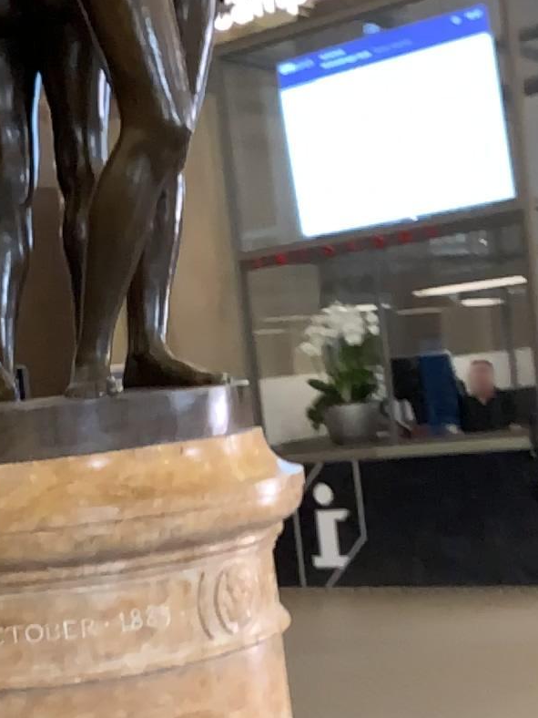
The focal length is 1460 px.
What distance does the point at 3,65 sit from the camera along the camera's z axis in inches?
70.4

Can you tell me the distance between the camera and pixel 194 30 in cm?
157

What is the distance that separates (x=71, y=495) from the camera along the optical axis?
1425mm

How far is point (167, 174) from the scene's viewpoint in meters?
1.56

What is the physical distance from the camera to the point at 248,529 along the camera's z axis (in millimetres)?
1531

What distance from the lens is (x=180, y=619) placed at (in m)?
1.49

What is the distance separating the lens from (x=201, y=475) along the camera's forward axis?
4.84ft
